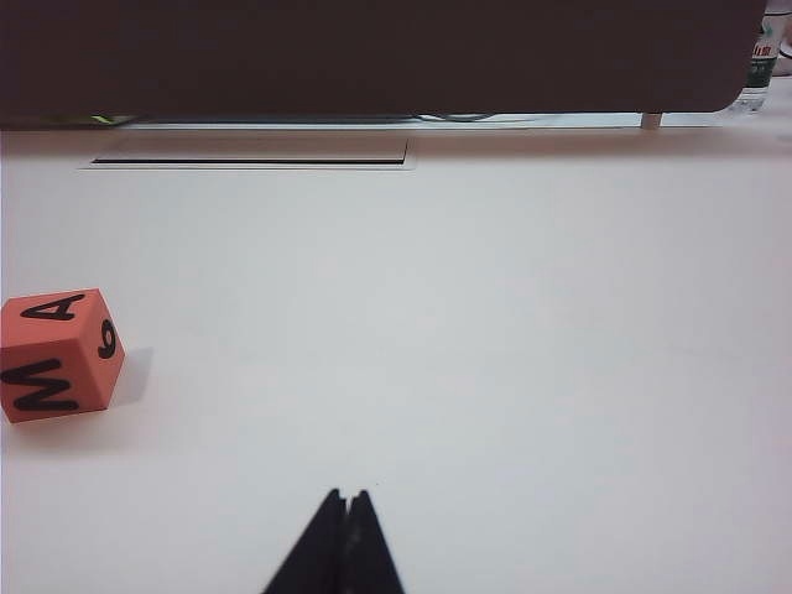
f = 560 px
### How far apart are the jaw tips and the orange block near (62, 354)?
0.254 meters

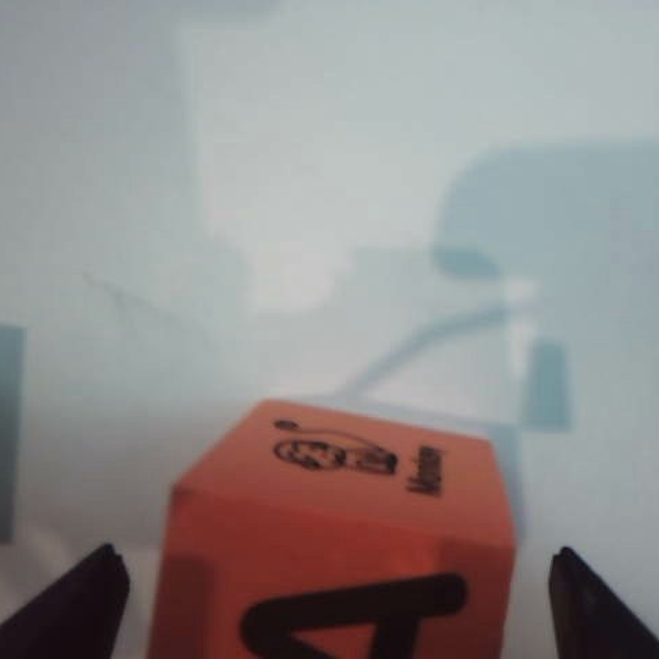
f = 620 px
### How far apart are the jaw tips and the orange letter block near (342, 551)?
0.015 meters

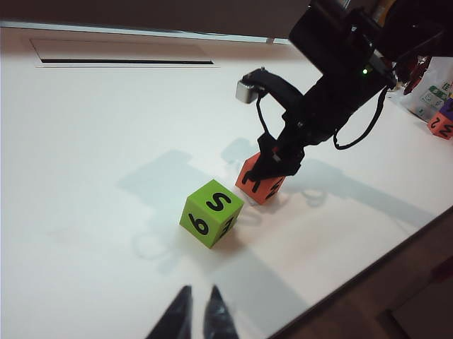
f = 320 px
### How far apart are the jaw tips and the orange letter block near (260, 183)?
0.356 meters

